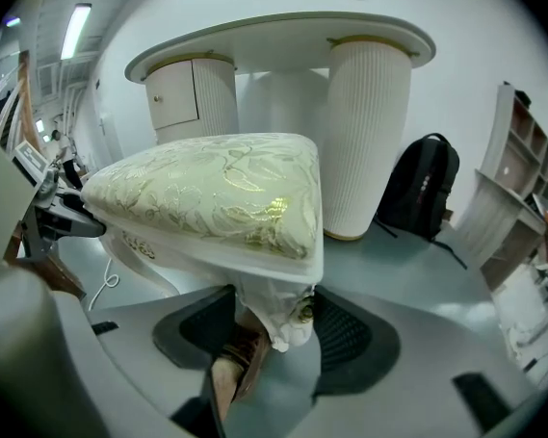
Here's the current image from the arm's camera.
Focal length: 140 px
Please report the distance between the lens and the spot at x=274, y=107. Round it.
Answer: 72 cm.
Camera distance of the spot at x=240, y=101? Round it.
Answer: 75 cm.
From the camera's point of view, is the spot at x=369, y=120 more than 20 cm away?
Answer: Yes.
Please compute the straight-line distance between the spot at x=164, y=118 and the spot at x=369, y=120. Round it.
Answer: 68 cm.
Range to the spot at x=394, y=145? Round it.
Answer: 34 cm.
